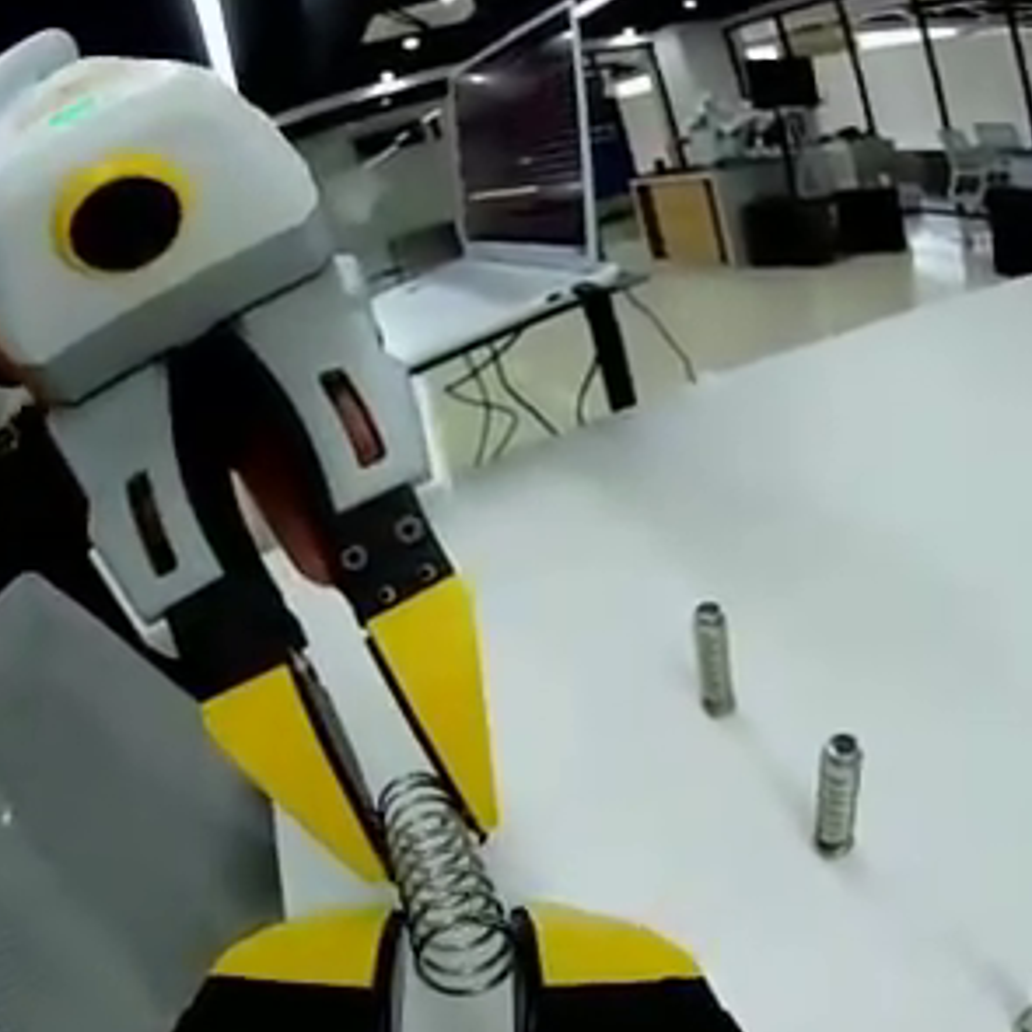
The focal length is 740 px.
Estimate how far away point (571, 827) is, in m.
0.304
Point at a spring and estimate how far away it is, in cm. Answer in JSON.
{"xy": [456, 914], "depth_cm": 11.4}
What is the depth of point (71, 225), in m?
0.111
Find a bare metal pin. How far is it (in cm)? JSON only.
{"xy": [711, 641], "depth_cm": 30.7}
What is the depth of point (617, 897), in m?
0.266
